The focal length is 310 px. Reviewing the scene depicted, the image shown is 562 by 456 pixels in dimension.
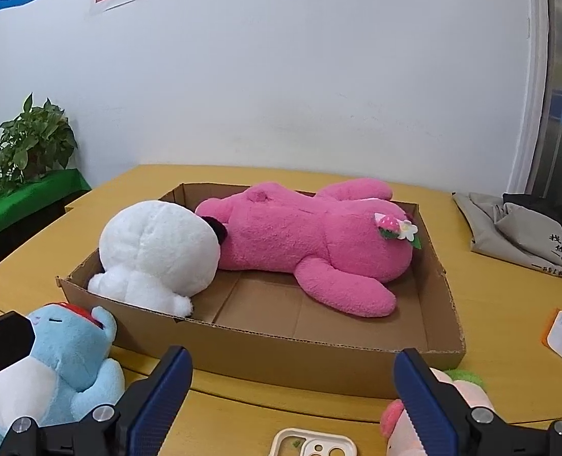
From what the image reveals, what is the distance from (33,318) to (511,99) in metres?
1.189

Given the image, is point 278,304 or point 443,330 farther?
point 278,304

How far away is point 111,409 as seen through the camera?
68 mm

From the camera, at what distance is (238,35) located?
32.55 inches

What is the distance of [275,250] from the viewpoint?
1.384ft

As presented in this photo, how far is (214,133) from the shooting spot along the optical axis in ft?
3.238

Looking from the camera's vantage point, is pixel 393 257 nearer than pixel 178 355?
No

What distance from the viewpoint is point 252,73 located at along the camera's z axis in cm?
87.6

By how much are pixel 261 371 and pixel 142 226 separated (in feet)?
0.697

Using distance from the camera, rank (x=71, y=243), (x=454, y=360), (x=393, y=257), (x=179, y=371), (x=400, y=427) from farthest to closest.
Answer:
(x=71, y=243), (x=393, y=257), (x=454, y=360), (x=400, y=427), (x=179, y=371)

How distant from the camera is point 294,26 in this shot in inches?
30.98

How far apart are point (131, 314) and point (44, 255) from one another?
0.416 m

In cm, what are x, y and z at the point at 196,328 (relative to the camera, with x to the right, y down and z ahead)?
(-7.8, 9.0, 26.8)

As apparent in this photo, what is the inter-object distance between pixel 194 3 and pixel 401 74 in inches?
26.81

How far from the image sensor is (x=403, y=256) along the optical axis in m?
0.393

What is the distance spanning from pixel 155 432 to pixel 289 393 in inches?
9.69

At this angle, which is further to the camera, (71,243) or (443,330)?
(71,243)

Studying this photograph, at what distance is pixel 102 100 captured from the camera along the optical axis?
0.996 m

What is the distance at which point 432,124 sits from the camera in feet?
2.723

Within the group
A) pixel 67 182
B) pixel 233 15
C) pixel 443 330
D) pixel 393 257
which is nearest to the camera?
pixel 443 330

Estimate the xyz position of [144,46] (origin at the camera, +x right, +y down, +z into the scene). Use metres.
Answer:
(-0.472, -0.643, 0.883)

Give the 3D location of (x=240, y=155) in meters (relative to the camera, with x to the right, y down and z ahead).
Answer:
(-0.134, -0.238, 1.006)

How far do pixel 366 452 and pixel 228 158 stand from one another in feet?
3.079
